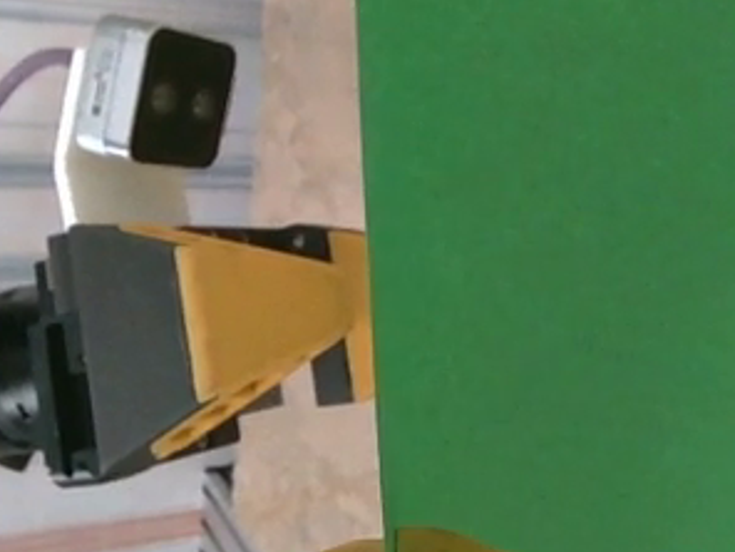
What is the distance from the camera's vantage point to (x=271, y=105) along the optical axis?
0.656m

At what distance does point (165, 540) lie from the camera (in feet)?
2.688

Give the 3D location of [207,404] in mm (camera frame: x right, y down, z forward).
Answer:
(-35, 28, 217)

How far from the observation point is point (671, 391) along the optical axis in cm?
14.1

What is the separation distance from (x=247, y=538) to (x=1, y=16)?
408mm

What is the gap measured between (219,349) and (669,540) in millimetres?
108

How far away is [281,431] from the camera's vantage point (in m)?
0.665

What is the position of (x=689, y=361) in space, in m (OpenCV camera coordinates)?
(0.047, 0.012, 0.141)

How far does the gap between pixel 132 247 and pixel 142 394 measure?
33mm

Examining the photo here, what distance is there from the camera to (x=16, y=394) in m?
0.303

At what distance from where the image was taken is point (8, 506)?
751 mm

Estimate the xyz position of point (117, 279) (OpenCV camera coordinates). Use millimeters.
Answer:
(-57, 1, 225)

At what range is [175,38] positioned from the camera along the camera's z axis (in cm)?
28.5

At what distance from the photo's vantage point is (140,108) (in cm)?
28.1

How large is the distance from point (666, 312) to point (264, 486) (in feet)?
1.933

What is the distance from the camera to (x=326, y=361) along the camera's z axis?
12.80 inches
